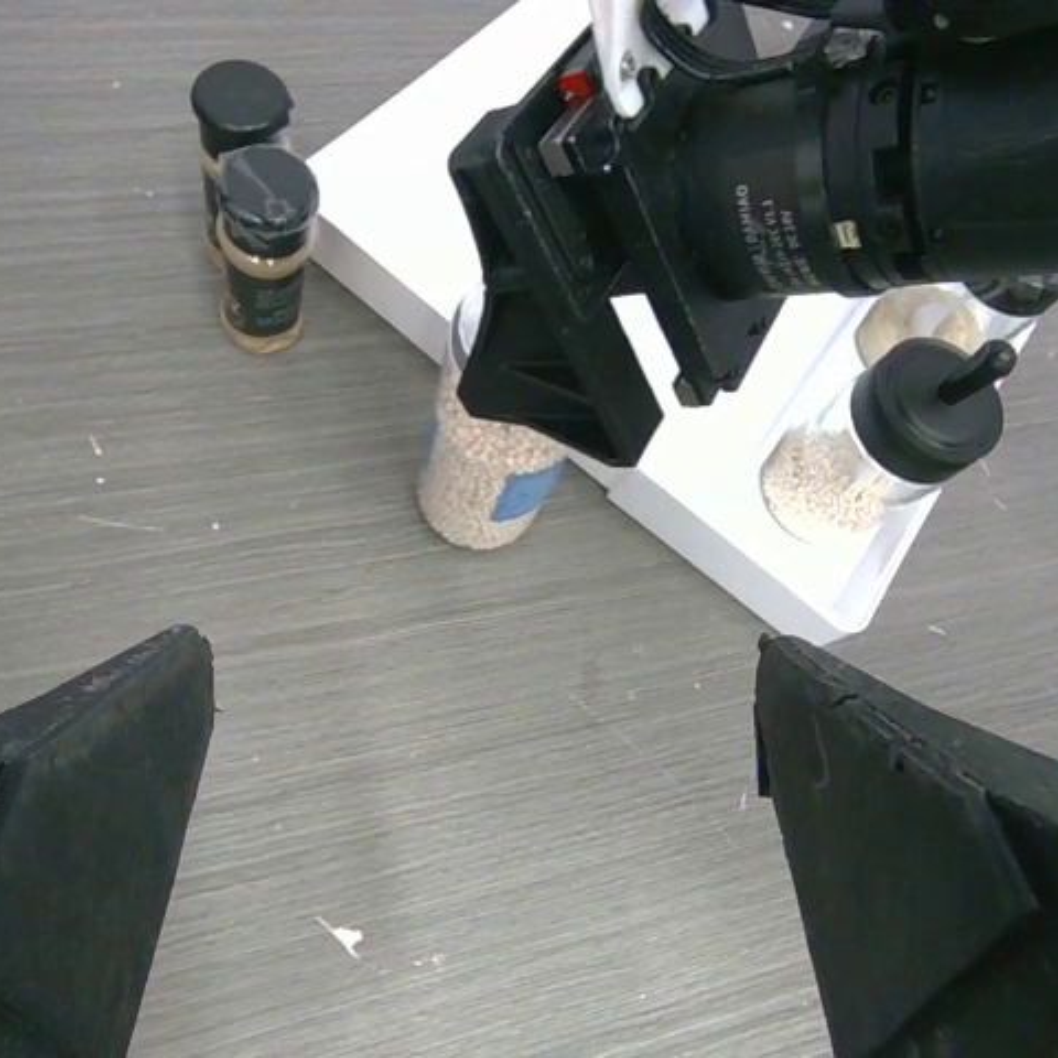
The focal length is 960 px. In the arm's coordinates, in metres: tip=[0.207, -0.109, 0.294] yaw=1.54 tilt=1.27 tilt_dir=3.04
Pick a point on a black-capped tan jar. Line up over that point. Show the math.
Black-capped tan jar: pixel (862, 455)
Going straight down, the gripper lands at: (339, 824)
Gap right in the picture ~ 0.216 m
Gap up in the picture ~ 0.155 m
Picture right, in the arm's axes = (cos(yaw), sin(yaw)) = (cos(1.54), sin(1.54)) = (0.031, 1.000)
Picture up, in the arm's axes = (-sin(yaw), cos(yaw)) = (-1.000, 0.031)
Move = gap right * picture right + gap up * picture up = 0.216 * (0.031, 1.000) + 0.155 * (-1.000, 0.031) = (-0.148, 0.221) m
Target = tip + move = (0.207, -0.109) + (-0.148, 0.221) = (0.059, 0.112) m
Length of the move = sqrt((-0.148)**2 + 0.221**2) = 0.266 m
Lined up before the move (within 0.02 m)? 0.266 >= 0.02, so no
